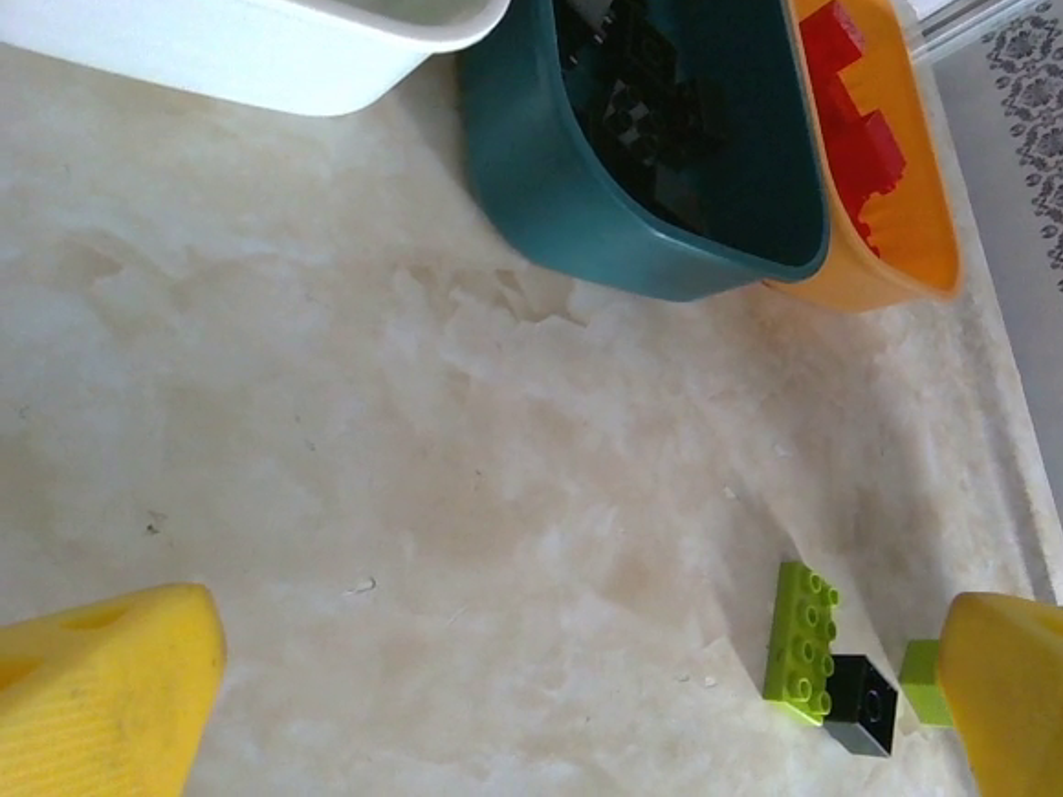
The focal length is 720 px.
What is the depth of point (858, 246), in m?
0.336
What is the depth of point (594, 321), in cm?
29.7
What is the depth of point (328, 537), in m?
0.200
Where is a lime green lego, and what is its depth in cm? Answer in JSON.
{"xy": [799, 667], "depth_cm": 31.2}
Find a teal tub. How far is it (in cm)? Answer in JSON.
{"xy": [547, 193], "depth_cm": 23.7}
